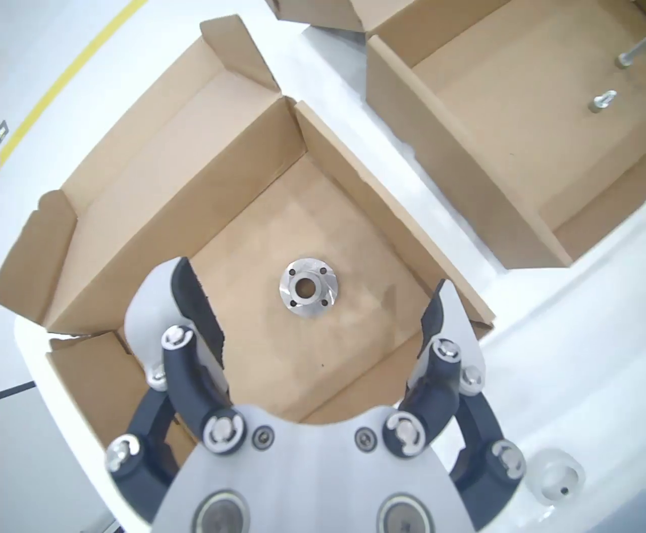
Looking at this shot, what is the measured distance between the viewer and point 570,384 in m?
0.20

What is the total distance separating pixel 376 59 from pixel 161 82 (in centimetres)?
31.3

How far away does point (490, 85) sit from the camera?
0.21m

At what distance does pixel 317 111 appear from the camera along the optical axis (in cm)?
24.1

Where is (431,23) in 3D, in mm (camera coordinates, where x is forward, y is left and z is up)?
(191, -101, 212)

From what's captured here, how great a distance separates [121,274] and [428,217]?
29.3cm

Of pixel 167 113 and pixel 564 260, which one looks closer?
pixel 564 260

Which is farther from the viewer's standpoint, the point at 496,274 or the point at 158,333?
the point at 496,274

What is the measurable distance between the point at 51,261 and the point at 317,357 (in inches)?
12.88

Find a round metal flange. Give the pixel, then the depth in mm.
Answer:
[309,287], 229 mm

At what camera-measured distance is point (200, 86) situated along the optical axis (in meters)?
0.31

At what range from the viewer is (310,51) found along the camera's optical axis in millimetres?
243

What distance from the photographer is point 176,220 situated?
213 mm

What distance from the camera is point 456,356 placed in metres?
0.08

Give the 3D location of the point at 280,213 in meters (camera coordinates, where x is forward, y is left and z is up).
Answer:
(0.243, 0.035, 0.056)

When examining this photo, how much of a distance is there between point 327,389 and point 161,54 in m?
0.71

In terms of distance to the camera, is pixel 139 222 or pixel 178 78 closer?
pixel 139 222

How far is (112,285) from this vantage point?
0.22 meters
